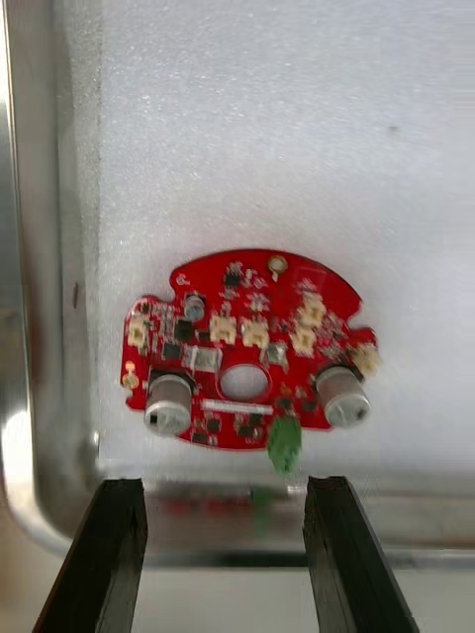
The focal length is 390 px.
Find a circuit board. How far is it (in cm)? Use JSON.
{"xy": [291, 319], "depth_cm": 13.3}
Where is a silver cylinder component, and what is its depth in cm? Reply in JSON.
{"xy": [341, 399], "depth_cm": 13.6}
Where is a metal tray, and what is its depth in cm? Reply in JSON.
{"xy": [63, 413], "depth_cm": 13.9}
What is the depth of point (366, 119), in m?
0.127
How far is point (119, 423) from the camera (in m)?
0.154
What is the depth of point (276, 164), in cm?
12.8
